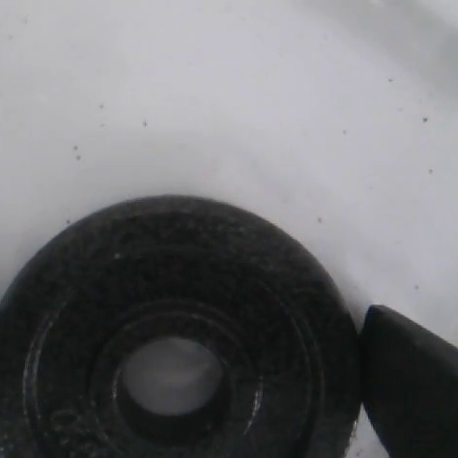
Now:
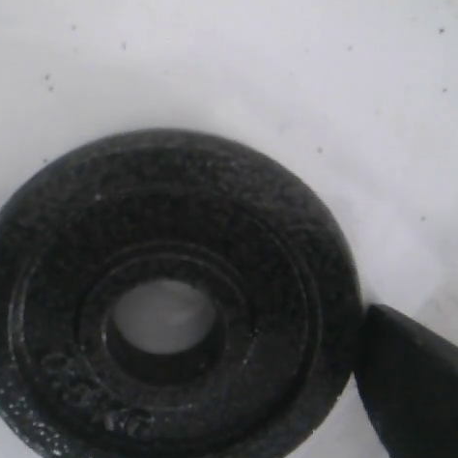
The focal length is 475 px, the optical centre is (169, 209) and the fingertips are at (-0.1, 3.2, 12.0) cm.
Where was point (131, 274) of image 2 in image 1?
[144, 331]
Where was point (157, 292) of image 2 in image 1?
[167, 351]
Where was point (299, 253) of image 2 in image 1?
[302, 315]
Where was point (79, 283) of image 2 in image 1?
[94, 338]
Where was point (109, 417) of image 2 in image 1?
out of view
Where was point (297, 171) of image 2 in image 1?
[298, 238]
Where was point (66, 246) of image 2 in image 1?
[84, 302]
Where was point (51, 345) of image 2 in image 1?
[62, 400]
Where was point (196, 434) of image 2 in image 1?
out of view
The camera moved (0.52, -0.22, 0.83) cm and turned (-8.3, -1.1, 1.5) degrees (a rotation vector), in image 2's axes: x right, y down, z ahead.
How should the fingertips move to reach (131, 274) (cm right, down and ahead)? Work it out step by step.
Same point in image 1: (144, 331)
Lens distortion: small
Corrected for the turn = (144, 331) rotated by (8.3, 1.1, -1.5) degrees = (156, 260)
Shift in x = 156 − 131 = 25 px
Pixels from centre = 156 − 169 = -13 px
Depth = (focal length × move right − pixels from centre × move ahead) ÷ shift = (475 × 0.52 − (-13) × 0.83) ÷ 25 = (247 − (-10.79)) ÷ 25 = 257.79 ÷ 25 = 10.3 cm
Right of the camera = (x − centre x) × depth ÷ focal length = (131 − 169) × 10.3 ÷ 475 = -0.8 cm
Down from the camera = (y − centre y) × depth ÷ focal length = (274 − 209) × 10.3 ÷ 475 = 1.4 cm
Offset = (right, down, depth) − fingertips = (-0.8, 1.4, 10.3) − (-0.1, 3.2, 12.0) = (-0.7, -1.8, -1.7) cm
Between the fingers? no
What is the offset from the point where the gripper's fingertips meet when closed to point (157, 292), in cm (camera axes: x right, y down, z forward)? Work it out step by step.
Same point in image 1: (167, 351)
Lens distortion: small
Corrected for the turn = (167, 351) rotated by (8.3, 1.1, -1.5) degrees = (179, 279)
Shift in x = 179 − 157 = 22 px
Pixels from centre = 179 − 169 = 10 px
Depth = (focal length × move right − pixels from centre × move ahead) ÷ shift = (475 × 0.52 − 10 × 0.83) ÷ 22 = (247 − 8.3) ÷ 22 = 238.7 ÷ 22 = 10.8 cm
Right of the camera = (x − centre x) × depth ÷ focal length = (157 − 169) × 10.8 ÷ 475 = -0.3 cm
Down from the camera = (y − centre y) × depth ÷ focal length = (292 − 209) × 10.8 ÷ 475 = 1.9 cm
Offset = (right, down, depth) − fingertips = (-0.3, 1.9, 10.8) − (-0.1, 3.2, 12.0) = (-0.2, -1.3, -1.2) cm
Between the fingers? maybe
